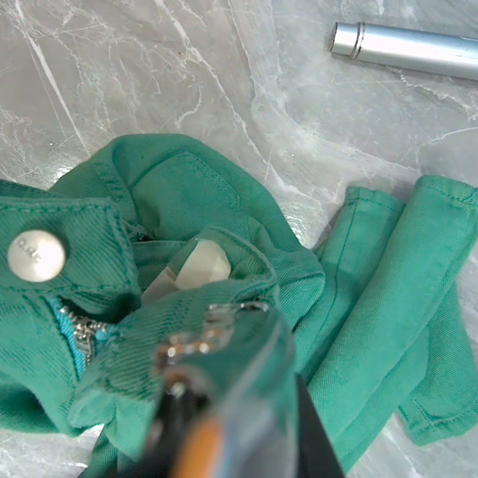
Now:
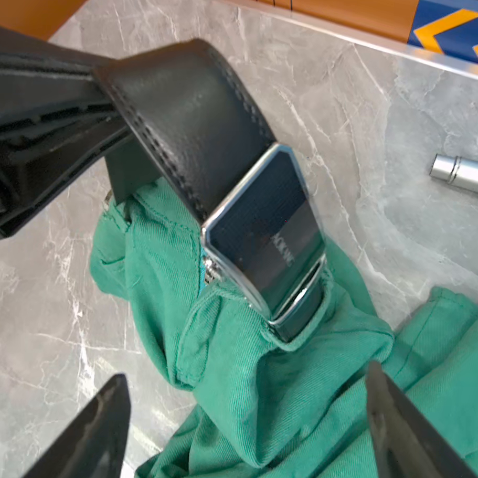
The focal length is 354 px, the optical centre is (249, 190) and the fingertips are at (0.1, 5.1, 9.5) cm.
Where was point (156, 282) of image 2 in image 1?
out of view
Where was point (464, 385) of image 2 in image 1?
[397, 300]
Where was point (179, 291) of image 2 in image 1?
[39, 372]
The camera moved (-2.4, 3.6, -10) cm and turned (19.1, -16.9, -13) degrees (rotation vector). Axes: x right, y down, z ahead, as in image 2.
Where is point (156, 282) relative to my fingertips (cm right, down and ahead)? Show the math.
Match in image 1: out of view, so can't triangulate
Estimated depth ~ 25.2 cm
Right of the camera ~ -6.6 cm
Down from the camera ~ 6.1 cm
From the fingertips = (right, down, depth) - fingertips = (-6.6, 6.1, 25.2) - (0.1, 5.1, 9.5) = (-6.7, 1.0, 15.7) cm
Between the fingers? no
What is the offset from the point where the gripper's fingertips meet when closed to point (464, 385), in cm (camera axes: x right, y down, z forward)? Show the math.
Match in image 1: (397, 300)
Lens distortion: small
Corrected for the turn = (397, 300) rotated by (-19.1, 16.9, 13) degrees = (537, 559)
Disparity in y = 559 - 385 = 174 px
Pixels from centre = 559 - 190 = 369 px
Depth = (focal length * move down - pixels from centre * move ahead) / disparity = (354 * 3.6 - 369 * (-10)) / 174 = (1274.4 - (-3690)) / 174 = 4964.4 / 174 = 28.5 cm
Right of the camera ~ 17.4 cm
Down from the camera ~ 14.7 cm
From the fingertips = (right, down, depth) - fingertips = (17.4, 14.7, 28.5) - (0.1, 5.1, 9.5) = (17.3, 9.6, 19.0) cm
Between the fingers? no
